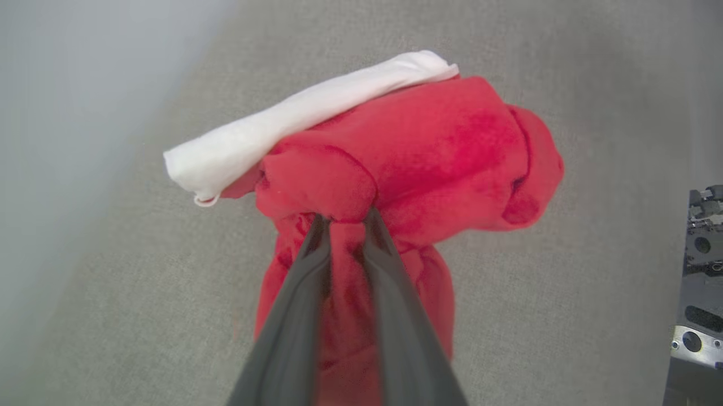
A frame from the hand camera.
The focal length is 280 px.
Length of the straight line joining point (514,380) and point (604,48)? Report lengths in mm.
Estimated: 334 mm.
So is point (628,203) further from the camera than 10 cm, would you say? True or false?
True.
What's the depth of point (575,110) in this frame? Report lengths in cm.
I'd estimate 25.1 cm.
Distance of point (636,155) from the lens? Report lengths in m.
Somewhere near 0.241 m.
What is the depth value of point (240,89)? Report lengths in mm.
Roughly 289 mm from the viewpoint.
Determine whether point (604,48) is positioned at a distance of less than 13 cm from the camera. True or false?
False.
